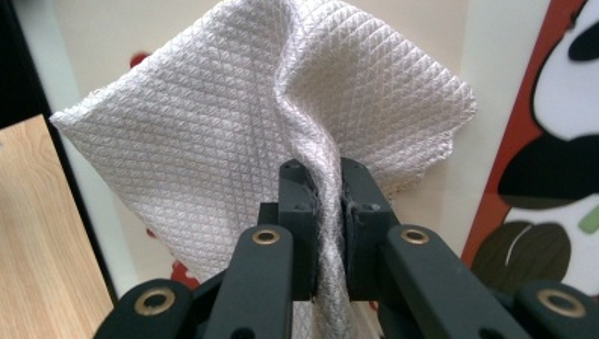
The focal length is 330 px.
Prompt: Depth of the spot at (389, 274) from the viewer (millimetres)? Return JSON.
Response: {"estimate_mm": 72}

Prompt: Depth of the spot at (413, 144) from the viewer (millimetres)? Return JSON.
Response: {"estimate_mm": 99}

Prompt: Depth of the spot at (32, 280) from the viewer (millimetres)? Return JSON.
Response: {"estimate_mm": 188}

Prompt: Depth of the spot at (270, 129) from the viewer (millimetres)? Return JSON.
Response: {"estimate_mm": 100}

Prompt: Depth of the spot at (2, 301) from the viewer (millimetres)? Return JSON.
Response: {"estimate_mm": 180}

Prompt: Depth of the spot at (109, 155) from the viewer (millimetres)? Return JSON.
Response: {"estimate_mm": 95}

